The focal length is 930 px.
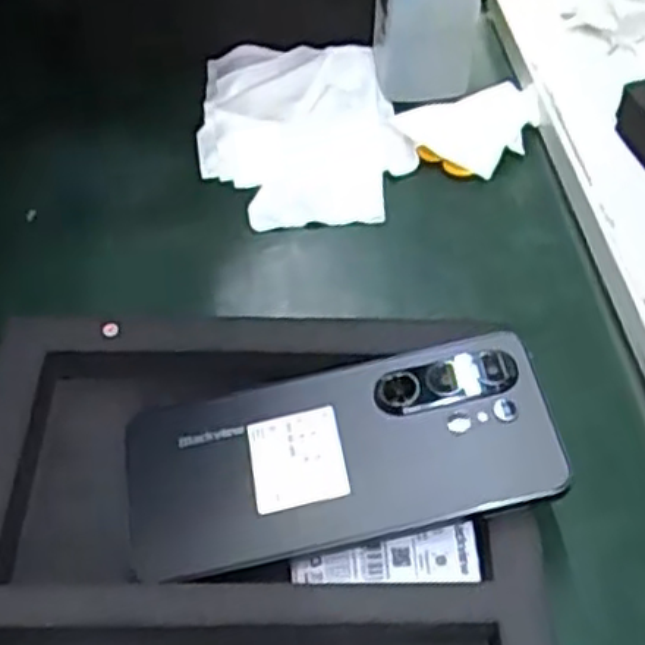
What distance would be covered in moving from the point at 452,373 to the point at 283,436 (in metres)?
0.074

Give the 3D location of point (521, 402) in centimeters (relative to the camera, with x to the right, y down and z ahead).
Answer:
(8.1, 3.2, 37.3)

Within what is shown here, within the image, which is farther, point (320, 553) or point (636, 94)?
point (636, 94)

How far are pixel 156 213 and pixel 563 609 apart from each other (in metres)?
0.282

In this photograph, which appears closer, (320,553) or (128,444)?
(320,553)

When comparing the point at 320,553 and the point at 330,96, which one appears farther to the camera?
the point at 330,96

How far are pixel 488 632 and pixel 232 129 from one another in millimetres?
318

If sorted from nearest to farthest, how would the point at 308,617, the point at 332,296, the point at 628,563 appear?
the point at 308,617, the point at 628,563, the point at 332,296

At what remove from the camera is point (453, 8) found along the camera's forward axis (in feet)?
1.655

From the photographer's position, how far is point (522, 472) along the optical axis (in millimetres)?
350

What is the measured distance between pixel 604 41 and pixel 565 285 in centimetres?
20.4

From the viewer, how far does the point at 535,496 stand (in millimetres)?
347

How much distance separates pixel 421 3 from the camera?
0.502 m

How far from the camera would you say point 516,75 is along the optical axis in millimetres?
567

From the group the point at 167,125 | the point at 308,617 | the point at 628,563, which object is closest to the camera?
the point at 308,617

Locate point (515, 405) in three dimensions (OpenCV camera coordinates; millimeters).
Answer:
(79, 34, 374)

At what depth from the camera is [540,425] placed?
364mm

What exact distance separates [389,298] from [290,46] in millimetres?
195

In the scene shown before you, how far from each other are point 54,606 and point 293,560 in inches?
3.33

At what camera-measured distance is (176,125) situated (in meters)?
0.531

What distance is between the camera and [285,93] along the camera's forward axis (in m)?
0.548

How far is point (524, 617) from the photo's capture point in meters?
0.342

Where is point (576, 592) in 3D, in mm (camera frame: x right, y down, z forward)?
(105, 112, 381)
